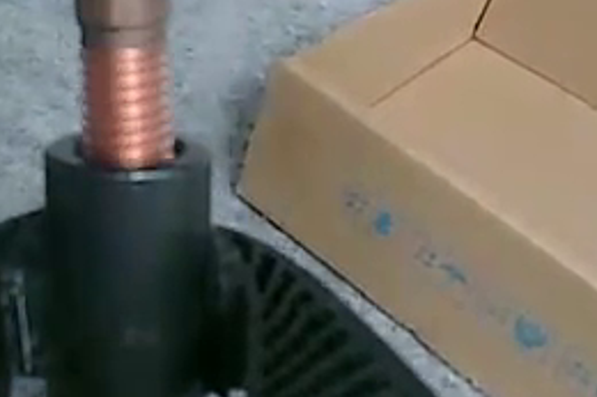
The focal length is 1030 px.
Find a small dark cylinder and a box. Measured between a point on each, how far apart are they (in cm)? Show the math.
Small dark cylinder: pixel (127, 232), depth ≈ 10.9 cm
Box: pixel (526, 141), depth ≈ 35.5 cm
Offset across the image ≈ 12.4 cm
Depth offset = 35.5 − 10.9 = 24.6 cm
Total distance = √(offset across the image² + depth offset²) = √(12.4² + 24.6²) = 27.5 cm
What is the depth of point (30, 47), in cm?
34.7
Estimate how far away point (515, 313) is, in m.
0.249
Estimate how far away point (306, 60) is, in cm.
28.7
